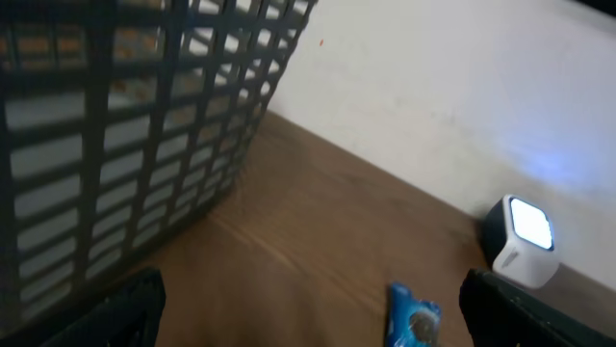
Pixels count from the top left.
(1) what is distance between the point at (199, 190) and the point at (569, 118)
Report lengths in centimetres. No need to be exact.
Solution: Estimated: 58 centimetres.
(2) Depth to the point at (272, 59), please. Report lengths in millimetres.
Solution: Estimated at 252 millimetres.
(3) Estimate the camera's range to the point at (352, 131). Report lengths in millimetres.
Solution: It's about 631 millimetres away.
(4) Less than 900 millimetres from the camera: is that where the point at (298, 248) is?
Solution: Yes
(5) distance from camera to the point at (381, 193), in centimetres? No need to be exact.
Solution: 56 centimetres from the camera.
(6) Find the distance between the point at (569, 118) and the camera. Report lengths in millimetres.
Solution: Depth: 506 millimetres.
